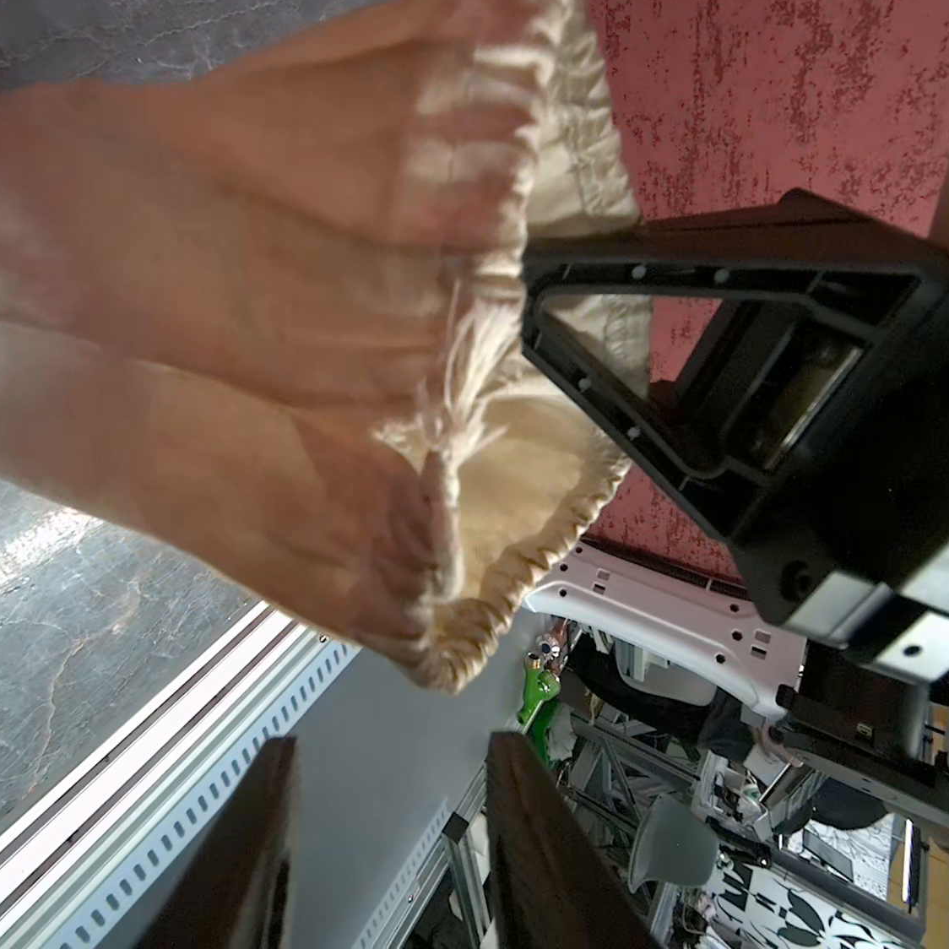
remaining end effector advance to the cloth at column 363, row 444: 0.02 meters.
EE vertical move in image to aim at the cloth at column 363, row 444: Up.
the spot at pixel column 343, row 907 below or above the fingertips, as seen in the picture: Below.
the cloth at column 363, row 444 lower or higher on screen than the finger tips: Higher.
